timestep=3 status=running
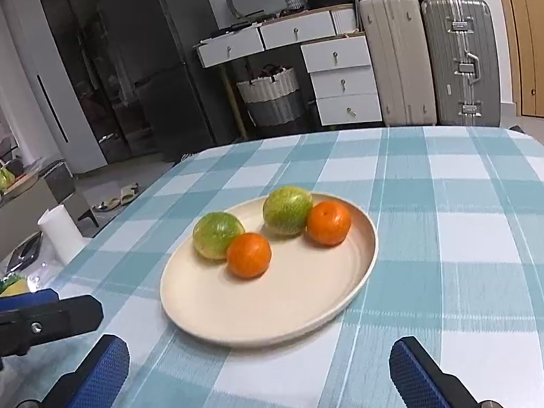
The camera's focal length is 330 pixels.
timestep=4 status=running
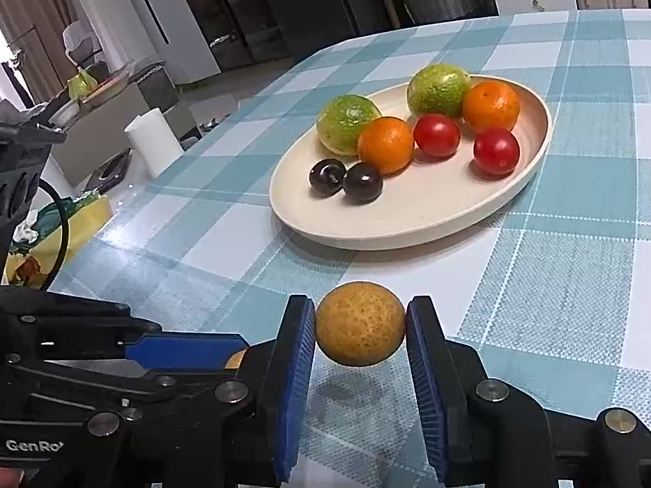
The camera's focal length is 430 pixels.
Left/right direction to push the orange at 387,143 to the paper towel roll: left.
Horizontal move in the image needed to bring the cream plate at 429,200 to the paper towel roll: left.
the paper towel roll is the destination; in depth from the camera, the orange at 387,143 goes farther
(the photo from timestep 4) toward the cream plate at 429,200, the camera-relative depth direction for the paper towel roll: closer
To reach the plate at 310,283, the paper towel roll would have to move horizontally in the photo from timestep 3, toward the right.
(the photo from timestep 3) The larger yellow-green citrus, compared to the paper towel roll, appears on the right side in the image.
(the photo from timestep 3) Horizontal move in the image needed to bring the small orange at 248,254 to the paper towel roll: left.
